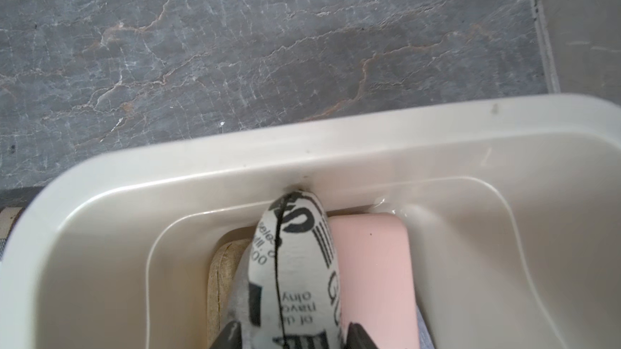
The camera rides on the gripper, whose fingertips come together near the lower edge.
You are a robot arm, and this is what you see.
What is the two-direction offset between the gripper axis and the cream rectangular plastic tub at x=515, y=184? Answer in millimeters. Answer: Right 107 millimeters / up 41 millimeters.
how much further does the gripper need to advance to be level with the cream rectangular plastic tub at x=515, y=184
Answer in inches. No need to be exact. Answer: 2 inches.
